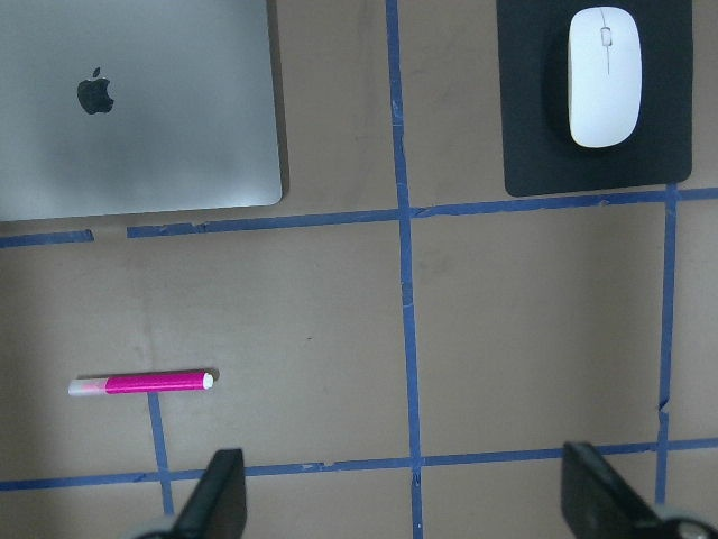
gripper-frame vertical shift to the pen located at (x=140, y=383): 8.4 centimetres down
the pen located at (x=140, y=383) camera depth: 48.6 centimetres
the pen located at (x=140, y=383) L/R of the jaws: left
